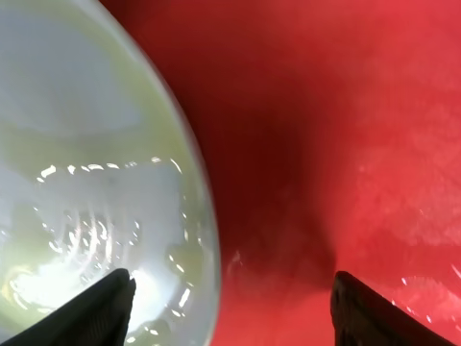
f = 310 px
To aim at the red tray seen at (386, 125), must I shift up or down in what my camera sees? Answer: Up
Horizontal alignment with the wet plate seen at (39, 144) requires moving which way, left or right? Answer: Left
Should the hand be moved left or right to match up with the red tray seen at (386, 125)? Answer: Right
